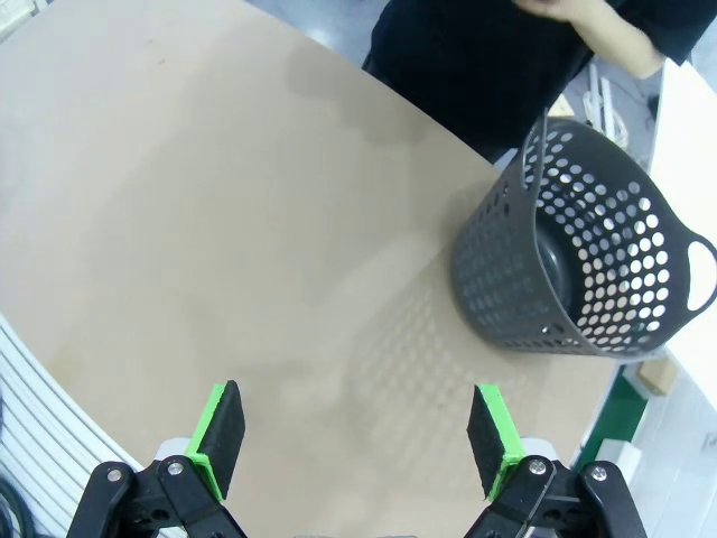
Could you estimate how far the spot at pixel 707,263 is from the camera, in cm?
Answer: 66.7 cm
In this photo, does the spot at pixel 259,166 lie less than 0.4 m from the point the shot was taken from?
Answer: no
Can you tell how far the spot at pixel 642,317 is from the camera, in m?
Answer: 0.386 m
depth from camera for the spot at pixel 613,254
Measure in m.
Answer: 0.456 m
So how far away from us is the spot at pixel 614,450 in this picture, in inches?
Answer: 47.9 in
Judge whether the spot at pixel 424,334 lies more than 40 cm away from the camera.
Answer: yes
